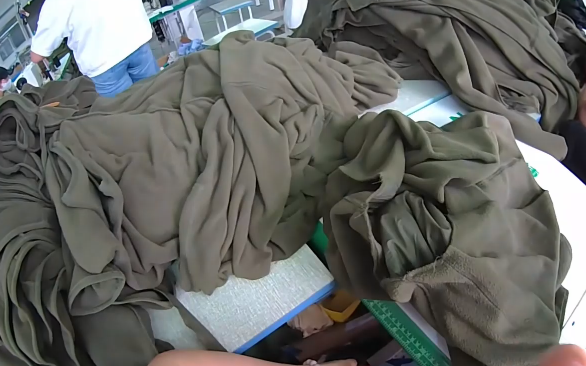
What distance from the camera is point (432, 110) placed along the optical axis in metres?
0.62

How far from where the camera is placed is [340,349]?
3.250ft

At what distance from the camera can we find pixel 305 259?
1.427 feet

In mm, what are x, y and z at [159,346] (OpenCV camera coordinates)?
(-200, 219, 367)

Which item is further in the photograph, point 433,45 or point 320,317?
point 320,317

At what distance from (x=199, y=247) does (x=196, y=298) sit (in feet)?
0.32

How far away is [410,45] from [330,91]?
306 millimetres

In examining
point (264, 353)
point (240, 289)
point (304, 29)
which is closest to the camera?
point (240, 289)

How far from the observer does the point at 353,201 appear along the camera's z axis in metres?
0.33

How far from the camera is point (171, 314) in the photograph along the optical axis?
413mm

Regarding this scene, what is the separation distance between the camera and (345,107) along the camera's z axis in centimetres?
55.1

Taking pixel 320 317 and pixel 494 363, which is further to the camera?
pixel 320 317

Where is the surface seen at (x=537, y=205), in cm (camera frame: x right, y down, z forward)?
(36.8, 2.2, 36.4)

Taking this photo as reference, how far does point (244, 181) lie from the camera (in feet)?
1.37

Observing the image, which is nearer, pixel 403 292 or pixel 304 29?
pixel 403 292

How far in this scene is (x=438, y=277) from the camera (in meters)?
0.25

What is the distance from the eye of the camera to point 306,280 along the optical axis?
41.5 centimetres

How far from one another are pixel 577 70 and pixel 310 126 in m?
1.17

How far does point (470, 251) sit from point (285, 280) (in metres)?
0.25

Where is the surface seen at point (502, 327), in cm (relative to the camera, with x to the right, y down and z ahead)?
(20.3, 14.0, 22.9)

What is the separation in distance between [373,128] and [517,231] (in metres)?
0.26

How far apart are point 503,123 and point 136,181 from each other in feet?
2.19

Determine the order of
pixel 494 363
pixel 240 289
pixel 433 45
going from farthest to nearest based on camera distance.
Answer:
pixel 433 45, pixel 240 289, pixel 494 363
